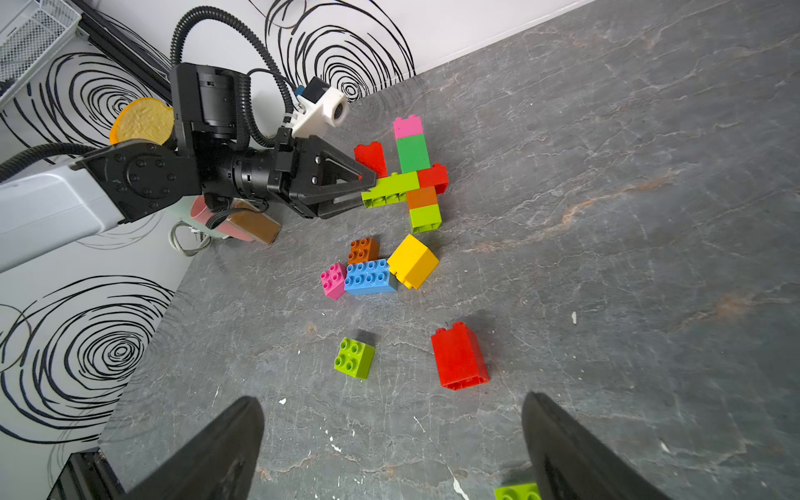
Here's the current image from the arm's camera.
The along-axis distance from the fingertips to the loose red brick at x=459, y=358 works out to 99 mm.
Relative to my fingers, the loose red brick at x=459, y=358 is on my right.
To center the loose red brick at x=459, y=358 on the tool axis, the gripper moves 52 mm to the right and 82 mm down.
